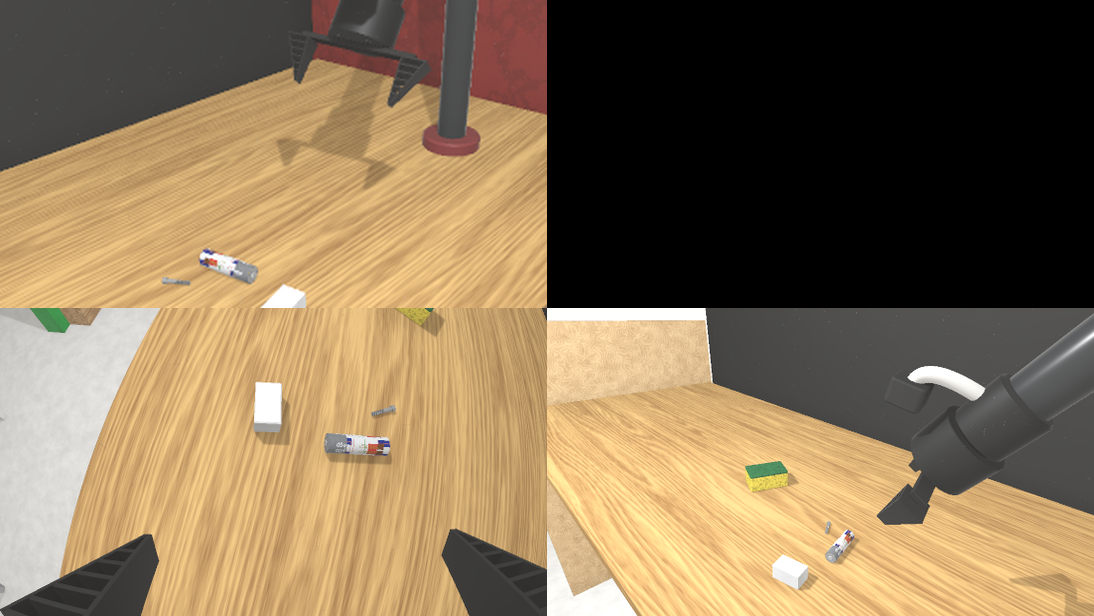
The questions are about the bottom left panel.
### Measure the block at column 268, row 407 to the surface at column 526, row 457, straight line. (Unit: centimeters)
About 40.2 cm.

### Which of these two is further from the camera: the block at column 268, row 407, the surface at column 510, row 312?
Farther: the surface at column 510, row 312

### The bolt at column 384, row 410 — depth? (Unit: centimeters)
About 33.5 cm.

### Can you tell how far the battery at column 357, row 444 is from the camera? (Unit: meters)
Maybe 0.306 m.

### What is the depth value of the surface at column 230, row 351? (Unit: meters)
I'd estimate 0.346 m.

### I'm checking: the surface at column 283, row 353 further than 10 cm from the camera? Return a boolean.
True

